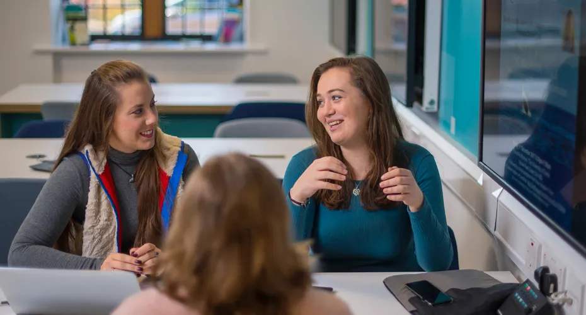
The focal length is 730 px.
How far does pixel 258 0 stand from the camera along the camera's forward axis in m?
7.06

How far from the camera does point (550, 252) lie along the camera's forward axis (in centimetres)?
163

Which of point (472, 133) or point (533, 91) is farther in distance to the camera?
point (472, 133)

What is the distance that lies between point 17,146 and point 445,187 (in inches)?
78.0

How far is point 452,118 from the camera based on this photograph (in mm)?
2768

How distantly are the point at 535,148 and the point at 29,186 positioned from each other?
5.25 feet

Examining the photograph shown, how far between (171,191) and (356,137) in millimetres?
566

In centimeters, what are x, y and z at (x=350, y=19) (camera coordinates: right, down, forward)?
(43, -103, 546)

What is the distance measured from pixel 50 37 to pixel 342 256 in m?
5.74

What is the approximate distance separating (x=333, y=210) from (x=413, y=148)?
0.30m

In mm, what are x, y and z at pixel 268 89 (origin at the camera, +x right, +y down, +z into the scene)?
(-186, -511, 5496)

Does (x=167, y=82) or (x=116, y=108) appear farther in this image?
(x=167, y=82)

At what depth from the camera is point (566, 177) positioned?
148cm

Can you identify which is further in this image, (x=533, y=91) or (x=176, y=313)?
(x=533, y=91)

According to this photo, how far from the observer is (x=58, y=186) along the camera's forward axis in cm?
205

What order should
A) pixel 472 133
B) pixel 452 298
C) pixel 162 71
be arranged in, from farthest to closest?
pixel 162 71
pixel 472 133
pixel 452 298

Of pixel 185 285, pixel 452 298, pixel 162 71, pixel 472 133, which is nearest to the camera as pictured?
pixel 185 285

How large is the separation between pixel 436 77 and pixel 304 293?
2.11m

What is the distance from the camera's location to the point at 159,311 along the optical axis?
1035mm

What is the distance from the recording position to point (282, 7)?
23.4 ft

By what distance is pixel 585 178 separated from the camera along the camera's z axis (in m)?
1.40

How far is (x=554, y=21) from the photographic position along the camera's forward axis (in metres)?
1.56

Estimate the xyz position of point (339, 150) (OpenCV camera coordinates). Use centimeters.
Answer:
(14, -2, 216)
